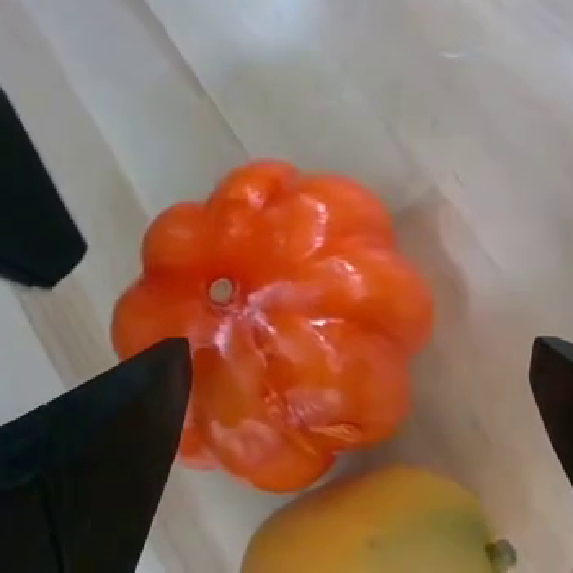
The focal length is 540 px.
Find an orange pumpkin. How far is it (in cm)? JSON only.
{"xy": [281, 281], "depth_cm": 11.4}
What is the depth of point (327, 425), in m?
0.11
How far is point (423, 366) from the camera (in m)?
0.16
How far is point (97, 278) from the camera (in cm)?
21.1
